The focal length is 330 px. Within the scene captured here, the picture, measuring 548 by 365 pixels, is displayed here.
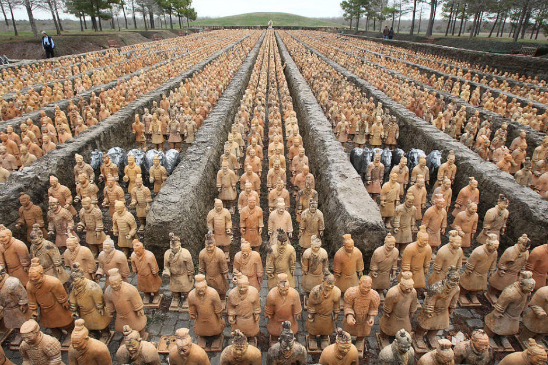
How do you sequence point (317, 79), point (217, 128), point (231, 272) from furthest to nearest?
point (317, 79)
point (217, 128)
point (231, 272)

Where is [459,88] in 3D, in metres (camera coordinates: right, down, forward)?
(8.21, -4.17, 14.37)

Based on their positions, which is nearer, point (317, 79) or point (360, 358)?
point (360, 358)

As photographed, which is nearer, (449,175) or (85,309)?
(85,309)

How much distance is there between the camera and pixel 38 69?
1670 centimetres

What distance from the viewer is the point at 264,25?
78806mm

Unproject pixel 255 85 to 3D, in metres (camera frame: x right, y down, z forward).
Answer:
(-0.76, -4.06, 13.61)

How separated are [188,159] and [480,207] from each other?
572 centimetres

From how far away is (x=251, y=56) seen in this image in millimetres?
24038

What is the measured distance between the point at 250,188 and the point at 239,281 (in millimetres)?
2219

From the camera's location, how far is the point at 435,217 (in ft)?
16.0

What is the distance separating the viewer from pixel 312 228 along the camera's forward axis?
4.93 metres

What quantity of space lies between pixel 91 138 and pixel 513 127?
1099cm

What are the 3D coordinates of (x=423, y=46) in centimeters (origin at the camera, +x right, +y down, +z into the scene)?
(1299, -1186, 2825)

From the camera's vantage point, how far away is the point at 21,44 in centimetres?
2725

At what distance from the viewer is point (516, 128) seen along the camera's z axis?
8835 mm

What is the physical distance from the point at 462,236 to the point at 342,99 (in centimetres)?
756

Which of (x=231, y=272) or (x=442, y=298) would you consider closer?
(x=442, y=298)

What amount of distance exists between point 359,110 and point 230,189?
5389 millimetres

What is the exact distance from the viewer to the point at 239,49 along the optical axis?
26.0 metres

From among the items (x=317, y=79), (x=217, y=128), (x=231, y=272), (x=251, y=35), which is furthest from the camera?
(x=251, y=35)

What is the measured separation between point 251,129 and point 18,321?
5.71m

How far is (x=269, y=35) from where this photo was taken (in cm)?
4832
